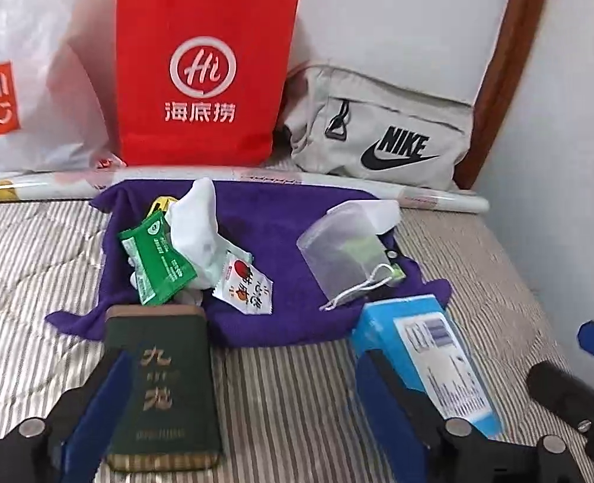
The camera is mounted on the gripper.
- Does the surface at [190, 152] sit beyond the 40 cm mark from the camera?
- Yes
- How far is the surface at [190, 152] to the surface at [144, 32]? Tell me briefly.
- About 19.1 cm, straight-line.
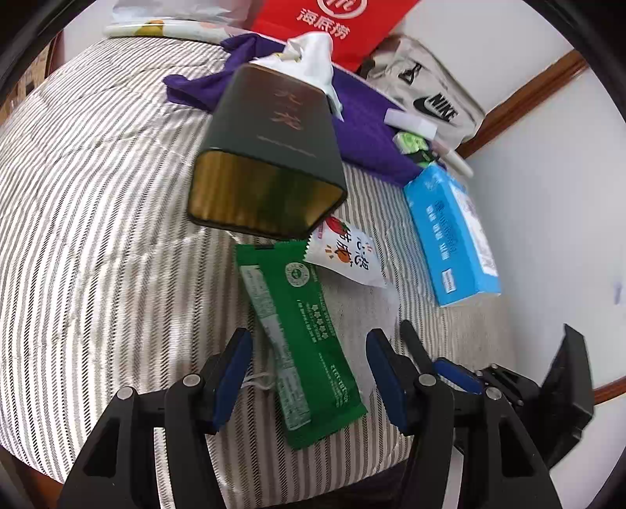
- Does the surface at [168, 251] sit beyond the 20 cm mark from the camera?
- No
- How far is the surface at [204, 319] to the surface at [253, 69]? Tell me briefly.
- About 17.5 cm, straight-line.
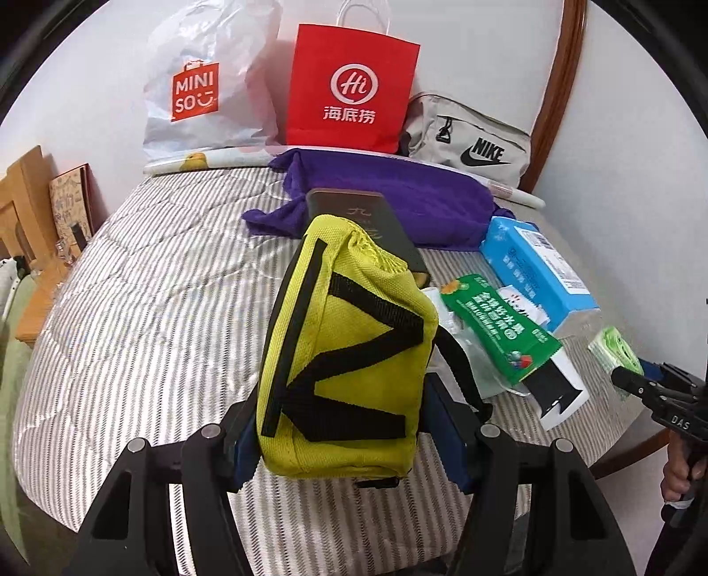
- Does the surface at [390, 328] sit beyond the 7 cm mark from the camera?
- Yes
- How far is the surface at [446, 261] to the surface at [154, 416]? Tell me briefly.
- About 32.2 cm, straight-line.
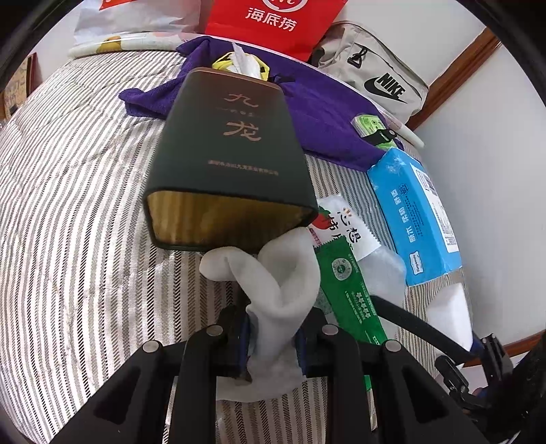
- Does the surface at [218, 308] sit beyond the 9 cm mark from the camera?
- Yes
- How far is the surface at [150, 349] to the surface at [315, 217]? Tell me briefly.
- About 9.4 cm, straight-line.
